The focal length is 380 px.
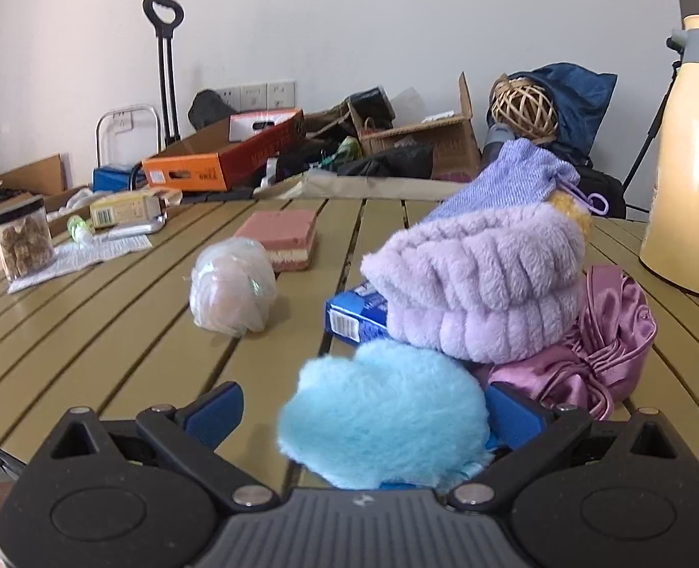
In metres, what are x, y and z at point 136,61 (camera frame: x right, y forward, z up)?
(-0.752, 1.002, 0.778)

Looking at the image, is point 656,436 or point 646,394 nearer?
point 656,436

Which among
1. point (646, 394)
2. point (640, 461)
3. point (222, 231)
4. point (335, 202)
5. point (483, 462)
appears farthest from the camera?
point (335, 202)

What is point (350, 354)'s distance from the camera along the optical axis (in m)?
0.22

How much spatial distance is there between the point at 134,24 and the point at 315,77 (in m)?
0.73

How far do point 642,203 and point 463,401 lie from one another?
1.40 metres

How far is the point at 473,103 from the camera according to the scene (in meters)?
1.00

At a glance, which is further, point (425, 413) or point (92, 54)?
point (92, 54)

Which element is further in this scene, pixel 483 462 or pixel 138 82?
pixel 138 82

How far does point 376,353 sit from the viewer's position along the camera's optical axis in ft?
0.56

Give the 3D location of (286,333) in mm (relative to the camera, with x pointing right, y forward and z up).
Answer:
(-42, 249, -33)

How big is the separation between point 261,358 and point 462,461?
144 millimetres

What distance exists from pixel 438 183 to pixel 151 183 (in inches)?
22.88

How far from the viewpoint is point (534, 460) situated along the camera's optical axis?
0.216 ft

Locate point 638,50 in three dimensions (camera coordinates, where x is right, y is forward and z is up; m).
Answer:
(0.986, 0.829, 0.824)

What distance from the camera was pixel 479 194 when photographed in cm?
26.7

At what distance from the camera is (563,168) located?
9.25 inches

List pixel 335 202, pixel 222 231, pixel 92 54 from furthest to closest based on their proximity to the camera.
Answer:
pixel 92 54 → pixel 335 202 → pixel 222 231

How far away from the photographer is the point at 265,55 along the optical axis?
3.269ft

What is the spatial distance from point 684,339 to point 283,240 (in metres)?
0.36

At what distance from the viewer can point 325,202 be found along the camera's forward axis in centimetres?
59.2

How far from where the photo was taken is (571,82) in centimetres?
80.5

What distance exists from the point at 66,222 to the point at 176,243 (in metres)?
0.47
